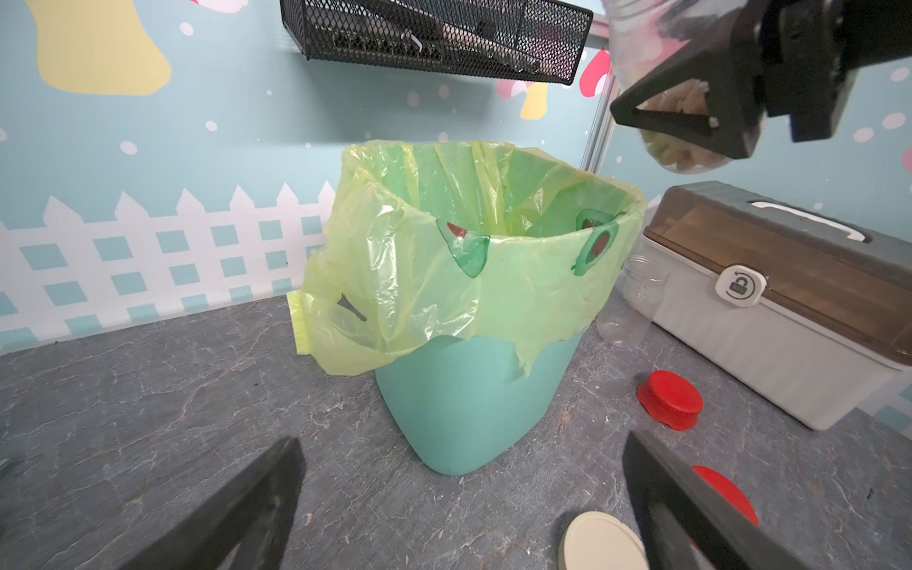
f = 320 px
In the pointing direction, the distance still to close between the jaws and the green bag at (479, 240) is 9.2 cm.
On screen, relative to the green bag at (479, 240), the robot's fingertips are lower.
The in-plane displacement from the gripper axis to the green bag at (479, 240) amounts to 1.0 cm to the right and 2.9 cm up.
